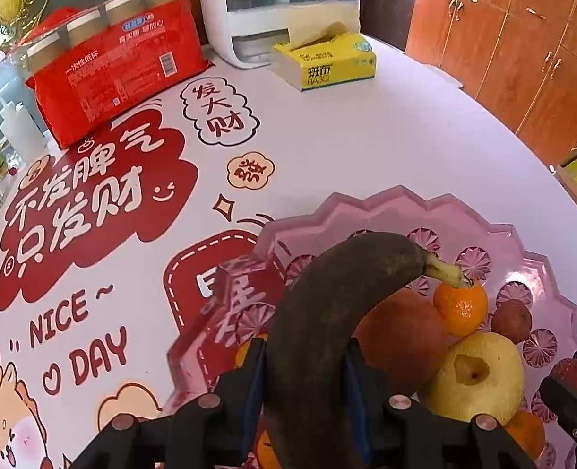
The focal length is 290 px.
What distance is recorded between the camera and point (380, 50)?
1.603ft

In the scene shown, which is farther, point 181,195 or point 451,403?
point 181,195

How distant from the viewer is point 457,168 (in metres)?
0.292

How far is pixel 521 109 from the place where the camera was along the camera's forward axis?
1.141m

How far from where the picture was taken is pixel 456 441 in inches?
2.13

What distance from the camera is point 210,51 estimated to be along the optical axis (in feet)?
1.613

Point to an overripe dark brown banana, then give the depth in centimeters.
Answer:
(334, 327), 10.2 centimeters

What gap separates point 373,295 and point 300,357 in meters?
0.041

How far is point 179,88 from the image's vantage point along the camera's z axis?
1.377 feet

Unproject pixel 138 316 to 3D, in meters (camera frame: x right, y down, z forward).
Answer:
(-0.125, 0.064, 0.210)

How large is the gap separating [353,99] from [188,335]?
0.363 metres

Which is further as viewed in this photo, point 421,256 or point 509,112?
point 509,112

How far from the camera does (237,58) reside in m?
0.410

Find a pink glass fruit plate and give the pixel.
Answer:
[396,204]

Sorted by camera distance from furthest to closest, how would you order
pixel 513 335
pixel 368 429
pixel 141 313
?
pixel 141 313 > pixel 513 335 > pixel 368 429

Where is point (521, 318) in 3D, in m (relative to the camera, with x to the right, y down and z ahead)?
(0.149, 0.048, 0.136)

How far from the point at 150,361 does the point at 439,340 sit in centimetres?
20.2

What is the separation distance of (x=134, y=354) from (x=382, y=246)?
19.8 centimetres

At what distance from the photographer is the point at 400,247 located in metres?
0.127
